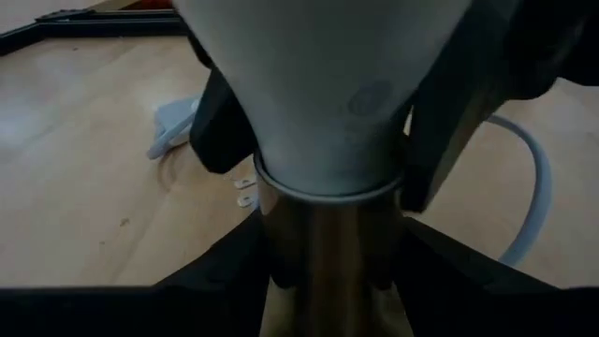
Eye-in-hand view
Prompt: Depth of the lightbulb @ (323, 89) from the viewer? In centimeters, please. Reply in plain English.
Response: The lightbulb @ (323, 89) is at a depth of 4.7 centimeters.

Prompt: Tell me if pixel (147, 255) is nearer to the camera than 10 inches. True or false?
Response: true

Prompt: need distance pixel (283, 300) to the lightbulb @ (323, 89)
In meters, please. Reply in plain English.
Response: In the real scene, pixel (283, 300) and the lightbulb @ (323, 89) are separated by 0.066 meters, point to point.

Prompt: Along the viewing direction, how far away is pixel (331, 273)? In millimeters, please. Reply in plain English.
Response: The range from the camera to pixel (331, 273) is 75 millimeters.

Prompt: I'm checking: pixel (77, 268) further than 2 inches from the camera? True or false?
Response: true

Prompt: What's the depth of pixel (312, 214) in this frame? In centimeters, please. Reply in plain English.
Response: Pixel (312, 214) is at a depth of 6.5 centimeters.

